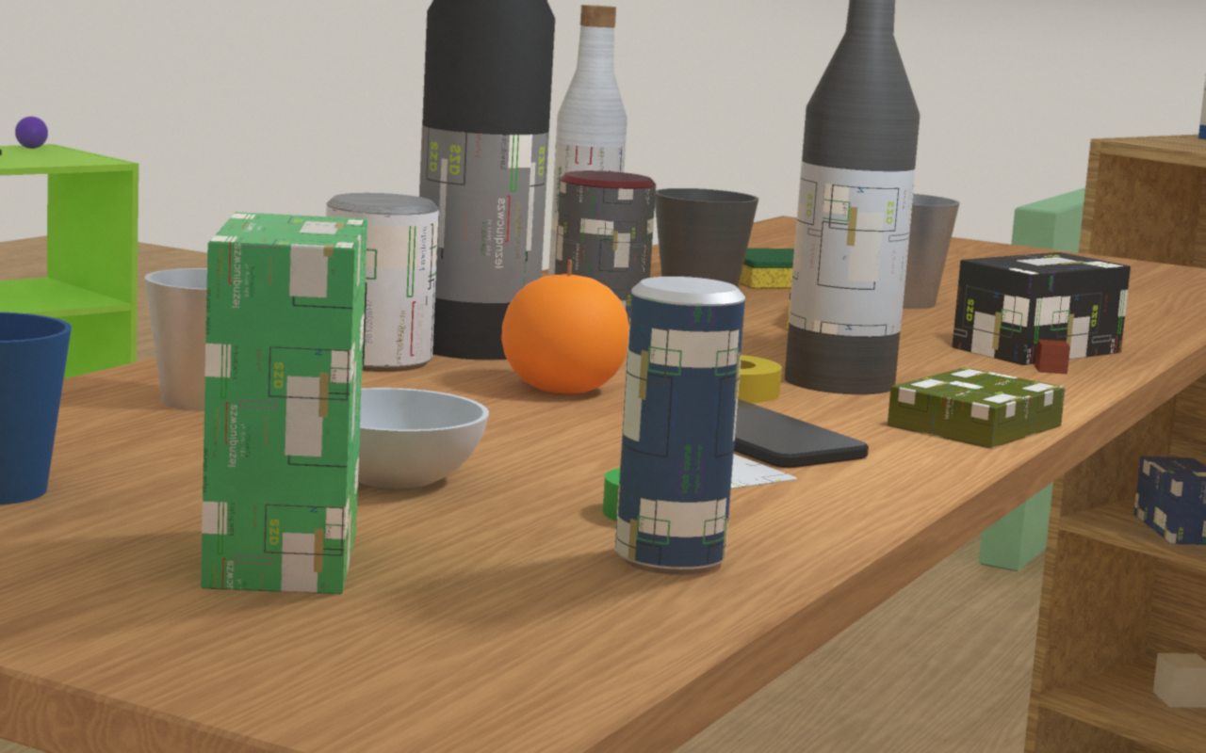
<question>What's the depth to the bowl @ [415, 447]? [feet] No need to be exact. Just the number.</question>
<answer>3</answer>
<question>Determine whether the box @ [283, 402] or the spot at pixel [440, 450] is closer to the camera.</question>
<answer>box @ [283, 402]</answer>
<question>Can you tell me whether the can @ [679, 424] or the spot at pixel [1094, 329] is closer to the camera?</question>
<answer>can @ [679, 424]</answer>
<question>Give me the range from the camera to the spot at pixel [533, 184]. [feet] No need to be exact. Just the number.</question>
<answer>5</answer>
